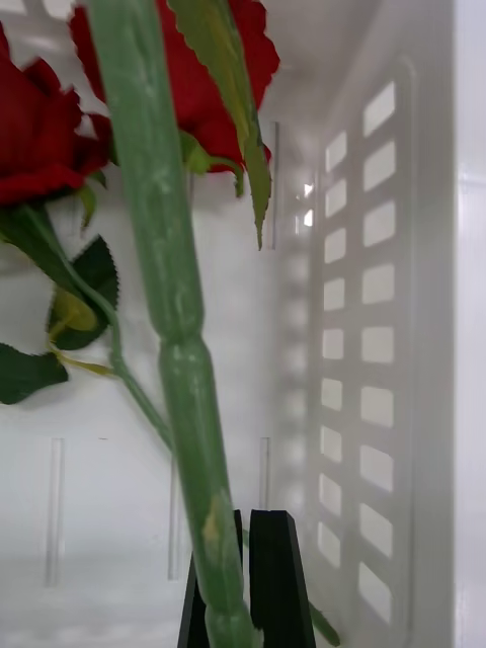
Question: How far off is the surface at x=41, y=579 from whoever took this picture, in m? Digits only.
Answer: 0.196

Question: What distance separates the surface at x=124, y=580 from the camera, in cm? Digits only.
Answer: 20.1

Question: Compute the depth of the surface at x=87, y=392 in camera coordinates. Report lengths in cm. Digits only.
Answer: 20.5

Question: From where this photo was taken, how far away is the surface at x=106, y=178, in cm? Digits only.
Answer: 21.1

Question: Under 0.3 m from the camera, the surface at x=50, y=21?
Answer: yes

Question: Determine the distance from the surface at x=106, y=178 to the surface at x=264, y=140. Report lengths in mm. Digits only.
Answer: 90

